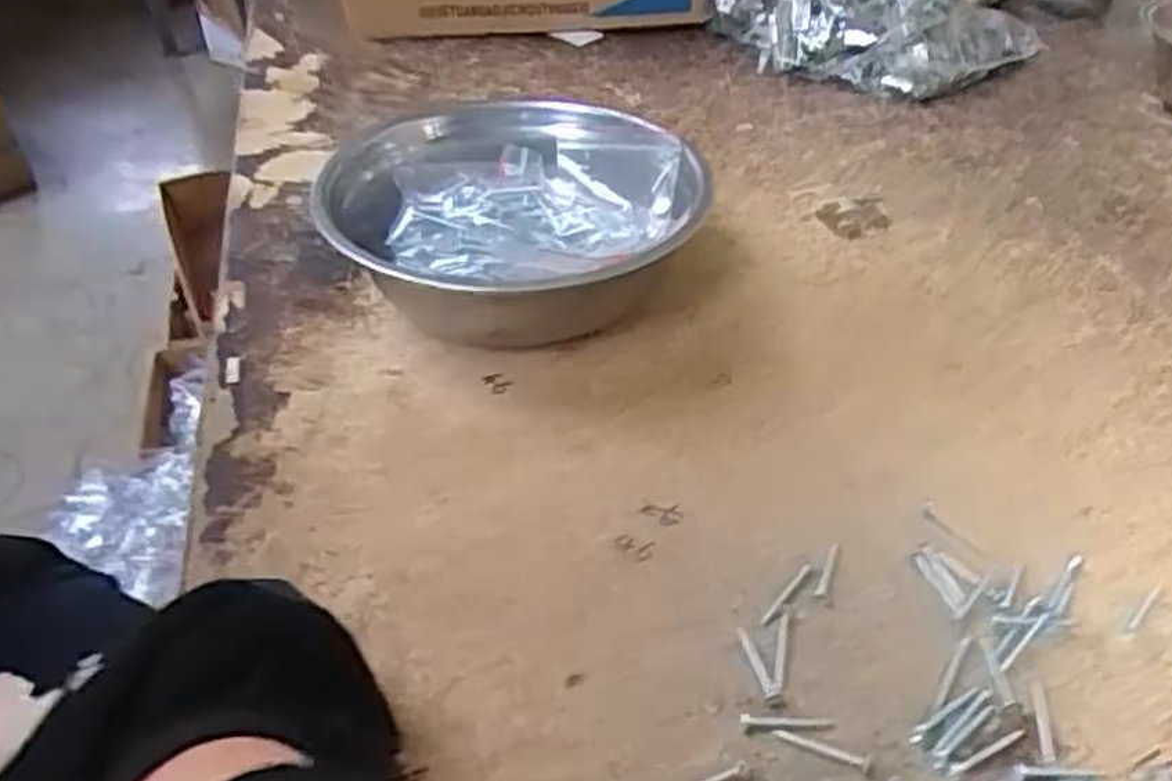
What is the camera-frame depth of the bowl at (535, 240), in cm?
52.0
